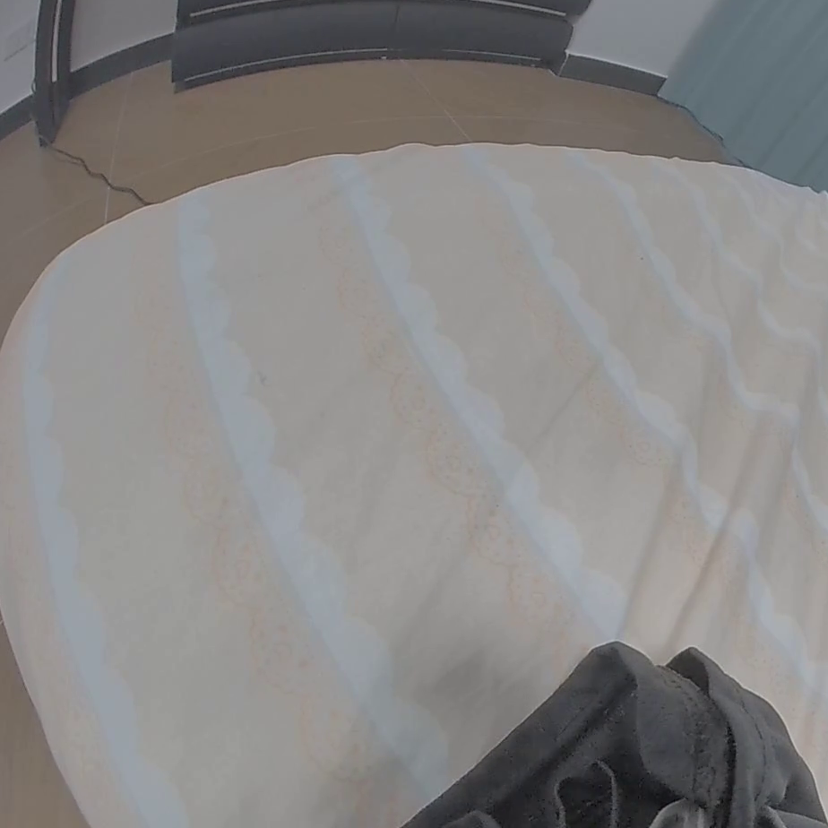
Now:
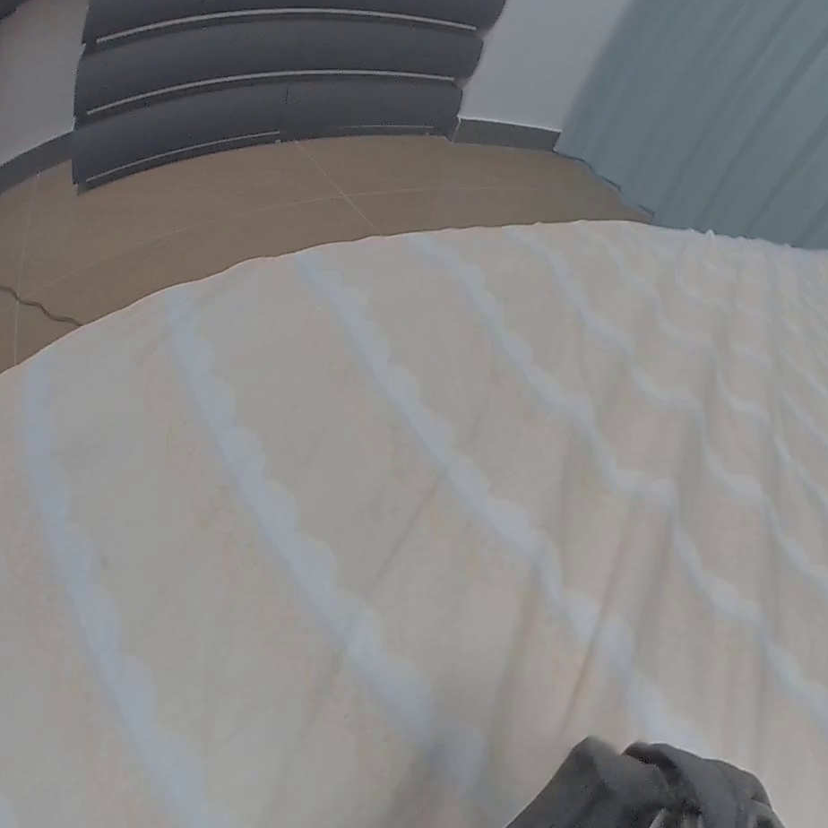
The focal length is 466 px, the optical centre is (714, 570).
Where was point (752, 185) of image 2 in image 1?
out of view
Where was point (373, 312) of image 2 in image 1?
[536, 207]
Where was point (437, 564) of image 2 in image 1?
[592, 436]
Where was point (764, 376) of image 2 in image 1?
out of view
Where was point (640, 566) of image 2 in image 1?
[763, 476]
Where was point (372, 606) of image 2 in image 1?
[532, 460]
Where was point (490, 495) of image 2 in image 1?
[640, 387]
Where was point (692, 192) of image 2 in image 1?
[793, 153]
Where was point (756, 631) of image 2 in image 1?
out of view
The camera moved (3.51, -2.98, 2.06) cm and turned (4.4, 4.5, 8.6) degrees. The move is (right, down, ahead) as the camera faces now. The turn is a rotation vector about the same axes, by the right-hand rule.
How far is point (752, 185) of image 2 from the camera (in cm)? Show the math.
In image 1: out of view, so can't triangulate
Depth by eye ~ 126.4 cm
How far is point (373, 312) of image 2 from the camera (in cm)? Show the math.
In image 1: (536, 207)
Lens distortion: too large to triangulate
Depth by eye ~ 18.4 cm
